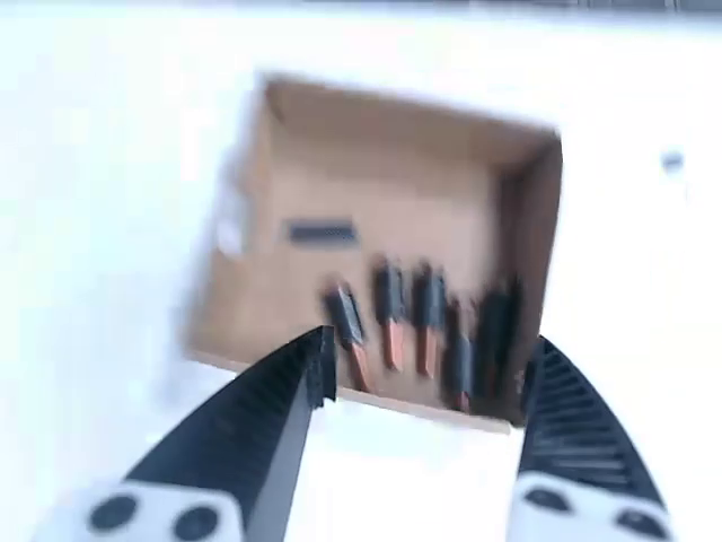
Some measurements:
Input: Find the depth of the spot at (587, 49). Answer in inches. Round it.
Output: Estimated at 17 in.
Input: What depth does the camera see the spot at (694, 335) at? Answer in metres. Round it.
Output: It's about 0.36 m away.
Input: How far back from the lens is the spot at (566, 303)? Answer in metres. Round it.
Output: Estimated at 0.37 m.
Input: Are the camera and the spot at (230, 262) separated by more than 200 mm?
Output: yes
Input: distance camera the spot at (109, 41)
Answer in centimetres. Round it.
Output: The spot at (109, 41) sits about 44 cm away.
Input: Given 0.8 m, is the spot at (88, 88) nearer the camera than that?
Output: yes
